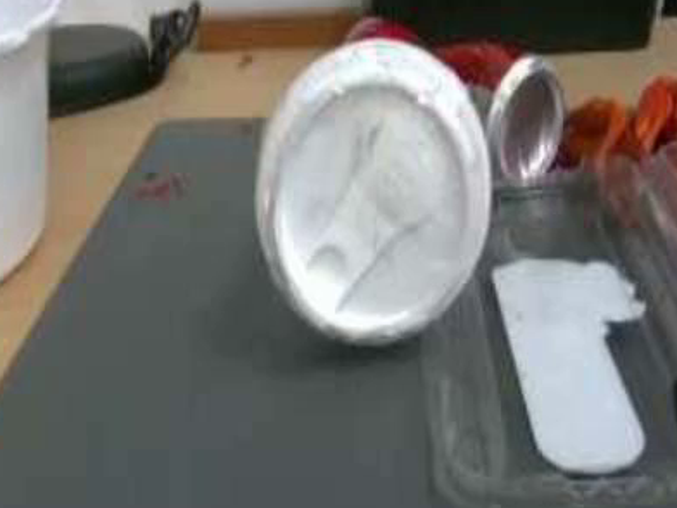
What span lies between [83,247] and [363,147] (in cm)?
18.8

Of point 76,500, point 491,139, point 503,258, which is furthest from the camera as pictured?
point 491,139

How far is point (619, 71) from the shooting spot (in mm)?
673

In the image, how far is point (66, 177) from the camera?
20.46 inches

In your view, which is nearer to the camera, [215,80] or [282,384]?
[282,384]

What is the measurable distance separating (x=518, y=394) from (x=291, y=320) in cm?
10.3

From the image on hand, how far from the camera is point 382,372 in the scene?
1.065ft

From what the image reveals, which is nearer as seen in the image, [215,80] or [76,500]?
[76,500]

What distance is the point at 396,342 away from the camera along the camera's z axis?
340mm

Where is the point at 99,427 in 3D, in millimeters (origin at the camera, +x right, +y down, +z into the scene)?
(-88, 48, 301)

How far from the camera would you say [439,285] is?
1.054 ft

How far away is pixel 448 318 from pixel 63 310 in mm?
172

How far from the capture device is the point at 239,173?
1.665ft

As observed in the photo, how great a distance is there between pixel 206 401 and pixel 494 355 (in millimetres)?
110

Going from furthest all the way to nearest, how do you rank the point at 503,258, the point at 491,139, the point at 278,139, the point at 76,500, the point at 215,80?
the point at 215,80 → the point at 491,139 → the point at 503,258 → the point at 278,139 → the point at 76,500

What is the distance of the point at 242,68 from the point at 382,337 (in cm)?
43.7

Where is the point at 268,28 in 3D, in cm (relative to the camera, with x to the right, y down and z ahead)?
(-6.5, -15.1, 77.3)

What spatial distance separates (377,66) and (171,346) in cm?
12.0

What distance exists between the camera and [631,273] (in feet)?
1.194

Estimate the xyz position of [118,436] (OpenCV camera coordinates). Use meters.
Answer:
(-0.080, 0.050, 0.296)

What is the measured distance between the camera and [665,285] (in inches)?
13.60

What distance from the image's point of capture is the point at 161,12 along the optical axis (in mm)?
816
